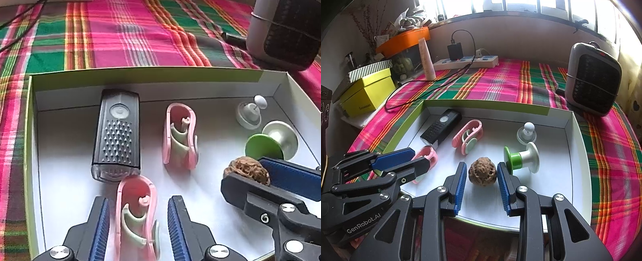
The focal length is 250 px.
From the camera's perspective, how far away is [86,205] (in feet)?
0.44

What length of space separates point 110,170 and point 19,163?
0.06m

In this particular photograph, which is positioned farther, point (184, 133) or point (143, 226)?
point (184, 133)

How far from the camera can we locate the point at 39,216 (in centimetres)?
11.4

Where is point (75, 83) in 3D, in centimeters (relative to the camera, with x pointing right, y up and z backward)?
(-5.8, 3.3, -16.7)

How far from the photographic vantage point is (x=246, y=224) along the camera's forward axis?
15.0 cm

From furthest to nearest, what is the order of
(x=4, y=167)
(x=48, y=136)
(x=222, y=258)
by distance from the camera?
(x=48, y=136) > (x=4, y=167) > (x=222, y=258)

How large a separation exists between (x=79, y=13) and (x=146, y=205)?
0.28 m

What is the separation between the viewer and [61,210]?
0.423ft

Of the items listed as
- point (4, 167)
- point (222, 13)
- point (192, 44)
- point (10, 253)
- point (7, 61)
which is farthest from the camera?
point (222, 13)

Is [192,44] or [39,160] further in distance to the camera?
[192,44]

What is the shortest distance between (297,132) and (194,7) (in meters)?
0.30

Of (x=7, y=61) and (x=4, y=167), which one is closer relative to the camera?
(x=4, y=167)

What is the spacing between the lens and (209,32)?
34.3 cm

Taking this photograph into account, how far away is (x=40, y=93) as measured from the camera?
161 mm

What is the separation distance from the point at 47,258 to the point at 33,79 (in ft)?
0.40

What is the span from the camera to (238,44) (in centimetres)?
33.0

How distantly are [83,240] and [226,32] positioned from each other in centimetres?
34.0

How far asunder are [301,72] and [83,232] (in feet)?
1.23

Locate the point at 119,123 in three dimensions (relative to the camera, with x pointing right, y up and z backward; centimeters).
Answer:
(-2.5, 0.4, -15.3)

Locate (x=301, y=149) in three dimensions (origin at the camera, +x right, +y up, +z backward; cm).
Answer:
(13.5, -1.7, -21.3)

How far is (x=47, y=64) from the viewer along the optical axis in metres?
0.21

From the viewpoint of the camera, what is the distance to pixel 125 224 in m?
0.12
